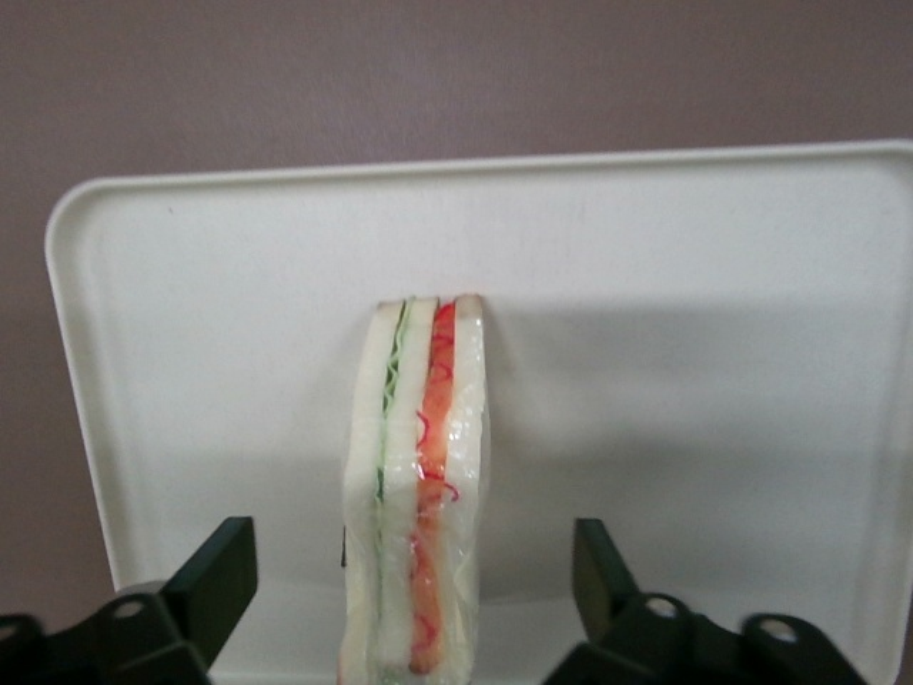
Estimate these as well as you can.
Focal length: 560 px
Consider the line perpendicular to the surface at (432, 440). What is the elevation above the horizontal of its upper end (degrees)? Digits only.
41
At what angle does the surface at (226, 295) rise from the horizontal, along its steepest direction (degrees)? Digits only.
0
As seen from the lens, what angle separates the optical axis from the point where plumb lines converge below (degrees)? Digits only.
13
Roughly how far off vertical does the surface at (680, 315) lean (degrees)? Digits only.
89
